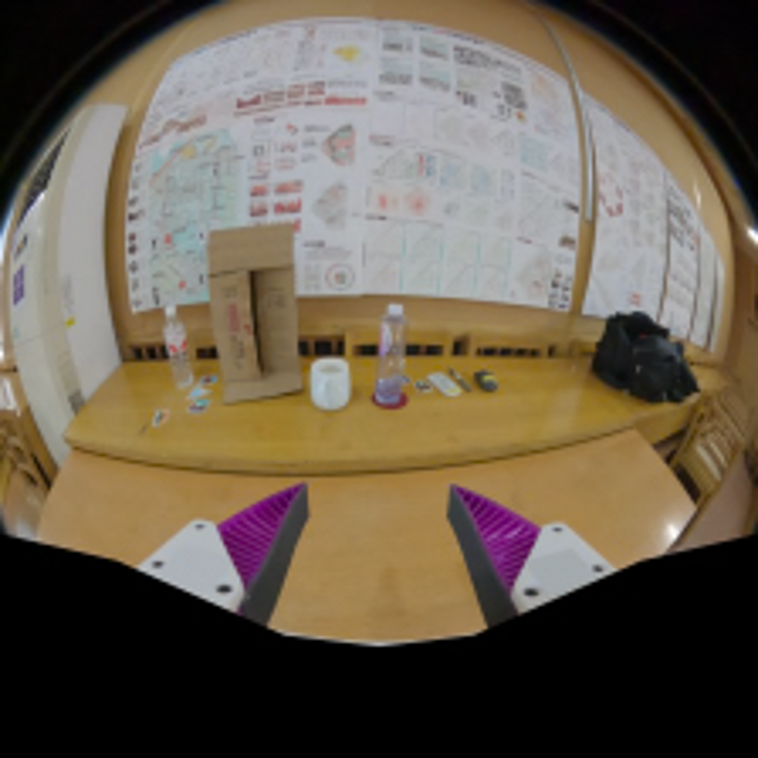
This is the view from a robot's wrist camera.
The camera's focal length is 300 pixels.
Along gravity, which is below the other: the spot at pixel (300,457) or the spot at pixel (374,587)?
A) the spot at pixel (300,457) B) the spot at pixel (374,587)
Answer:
B) the spot at pixel (374,587)
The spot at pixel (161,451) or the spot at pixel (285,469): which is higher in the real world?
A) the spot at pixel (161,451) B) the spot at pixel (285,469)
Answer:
A) the spot at pixel (161,451)
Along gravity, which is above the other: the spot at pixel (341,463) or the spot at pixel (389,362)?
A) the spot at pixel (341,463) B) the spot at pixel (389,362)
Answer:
B) the spot at pixel (389,362)
